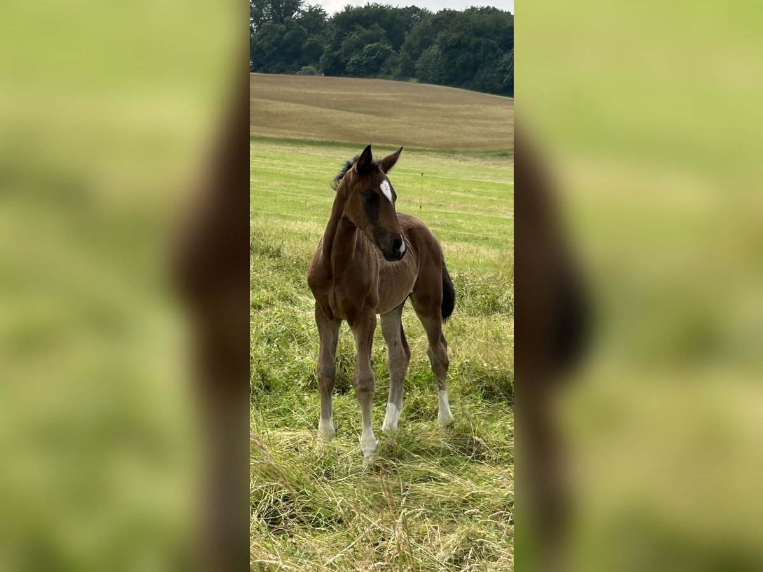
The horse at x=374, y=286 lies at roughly 470 centimeters from the camera.
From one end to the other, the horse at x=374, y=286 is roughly 138 centimeters.
